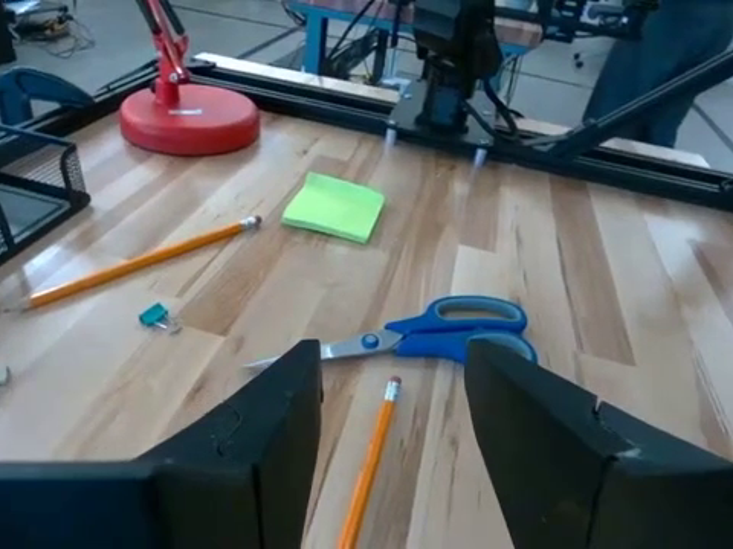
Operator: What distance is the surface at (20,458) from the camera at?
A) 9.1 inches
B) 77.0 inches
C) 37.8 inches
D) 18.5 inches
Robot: A
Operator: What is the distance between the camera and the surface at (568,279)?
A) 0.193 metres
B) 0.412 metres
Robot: B
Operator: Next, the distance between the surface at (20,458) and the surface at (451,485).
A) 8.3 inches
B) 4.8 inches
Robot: A
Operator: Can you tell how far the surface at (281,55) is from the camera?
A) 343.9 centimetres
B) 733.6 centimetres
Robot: A
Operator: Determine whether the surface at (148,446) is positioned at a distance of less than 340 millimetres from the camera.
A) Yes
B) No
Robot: A
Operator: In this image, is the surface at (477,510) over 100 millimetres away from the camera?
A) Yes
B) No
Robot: A
